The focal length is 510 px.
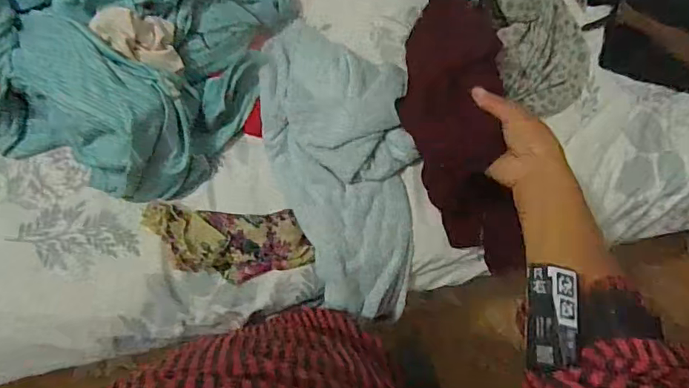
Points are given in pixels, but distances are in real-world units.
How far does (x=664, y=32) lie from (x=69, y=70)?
2.926ft

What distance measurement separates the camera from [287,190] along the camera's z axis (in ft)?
2.406

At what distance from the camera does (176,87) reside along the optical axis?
64.6 centimetres

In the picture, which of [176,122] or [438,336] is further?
[438,336]

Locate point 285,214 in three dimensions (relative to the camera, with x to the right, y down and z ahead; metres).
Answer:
(-0.085, 0.029, 0.739)

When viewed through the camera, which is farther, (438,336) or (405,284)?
(438,336)

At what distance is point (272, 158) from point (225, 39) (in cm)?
17.7

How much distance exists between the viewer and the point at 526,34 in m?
0.762

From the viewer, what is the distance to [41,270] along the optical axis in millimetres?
720

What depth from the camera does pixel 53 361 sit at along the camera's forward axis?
76.9 cm

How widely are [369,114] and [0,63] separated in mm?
468

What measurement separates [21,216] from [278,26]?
1.468 feet

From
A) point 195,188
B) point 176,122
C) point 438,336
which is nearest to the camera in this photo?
point 176,122

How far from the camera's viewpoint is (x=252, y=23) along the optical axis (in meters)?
0.702

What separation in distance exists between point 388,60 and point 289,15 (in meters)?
0.161

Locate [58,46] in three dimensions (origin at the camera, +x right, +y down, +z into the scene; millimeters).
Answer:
(-354, -183, 625)

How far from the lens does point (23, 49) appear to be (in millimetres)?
630

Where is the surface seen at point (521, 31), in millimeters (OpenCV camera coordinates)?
(267, -245, 759)

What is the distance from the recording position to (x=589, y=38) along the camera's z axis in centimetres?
84.6

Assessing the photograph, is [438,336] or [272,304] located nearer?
[272,304]

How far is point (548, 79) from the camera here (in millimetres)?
782

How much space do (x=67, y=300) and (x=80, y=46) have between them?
357mm

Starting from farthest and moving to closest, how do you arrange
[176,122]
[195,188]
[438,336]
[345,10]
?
[438,336]
[345,10]
[195,188]
[176,122]
